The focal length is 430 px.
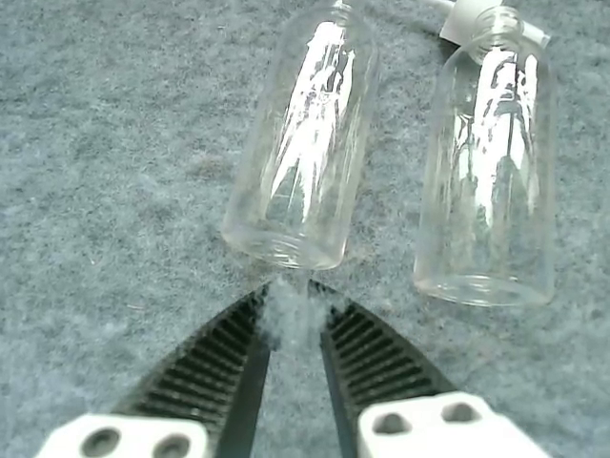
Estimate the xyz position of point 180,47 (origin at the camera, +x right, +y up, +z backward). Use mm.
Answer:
(-58, 84, -200)

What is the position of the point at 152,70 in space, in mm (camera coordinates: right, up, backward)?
(-70, 72, -197)

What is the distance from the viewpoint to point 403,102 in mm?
185

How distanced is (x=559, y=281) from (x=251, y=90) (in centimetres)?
14.6

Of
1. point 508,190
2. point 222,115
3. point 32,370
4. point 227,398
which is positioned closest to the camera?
point 227,398

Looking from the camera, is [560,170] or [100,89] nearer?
[560,170]

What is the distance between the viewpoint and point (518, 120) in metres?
0.143

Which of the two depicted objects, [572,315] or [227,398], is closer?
[227,398]

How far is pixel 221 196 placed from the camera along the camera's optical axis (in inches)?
6.89

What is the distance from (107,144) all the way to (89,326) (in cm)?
7.7

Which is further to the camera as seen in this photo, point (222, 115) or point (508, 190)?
point (222, 115)

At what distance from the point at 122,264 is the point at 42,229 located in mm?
38

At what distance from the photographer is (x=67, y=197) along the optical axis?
17.8 centimetres

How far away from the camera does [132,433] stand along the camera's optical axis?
0.074 metres

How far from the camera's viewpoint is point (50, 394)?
0.154m

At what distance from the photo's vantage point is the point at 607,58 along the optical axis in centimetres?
18.9

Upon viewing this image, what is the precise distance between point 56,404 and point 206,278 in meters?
0.067

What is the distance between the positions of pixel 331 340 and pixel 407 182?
0.085 meters

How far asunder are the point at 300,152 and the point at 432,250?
5.4 centimetres

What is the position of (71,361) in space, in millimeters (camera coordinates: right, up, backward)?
(-85, -48, -157)

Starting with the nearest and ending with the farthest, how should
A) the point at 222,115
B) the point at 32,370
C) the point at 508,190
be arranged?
the point at 508,190
the point at 32,370
the point at 222,115

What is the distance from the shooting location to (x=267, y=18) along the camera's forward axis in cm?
20.3

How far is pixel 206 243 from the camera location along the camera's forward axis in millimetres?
169
